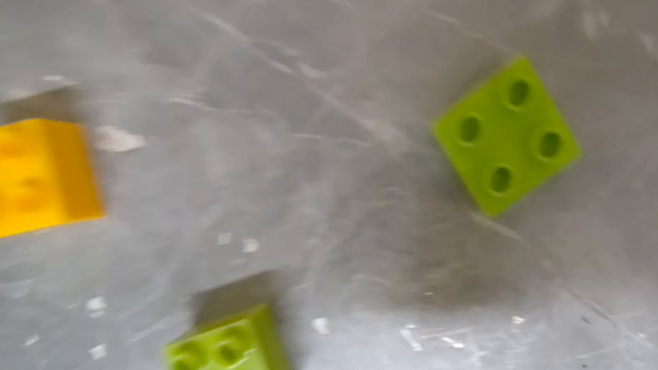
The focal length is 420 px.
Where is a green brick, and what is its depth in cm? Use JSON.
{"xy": [506, 138], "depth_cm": 12.0}
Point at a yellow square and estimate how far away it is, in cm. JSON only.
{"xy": [19, 167], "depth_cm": 13.1}
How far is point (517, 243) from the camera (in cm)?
14.4
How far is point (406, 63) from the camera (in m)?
0.138
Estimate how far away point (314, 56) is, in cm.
14.0
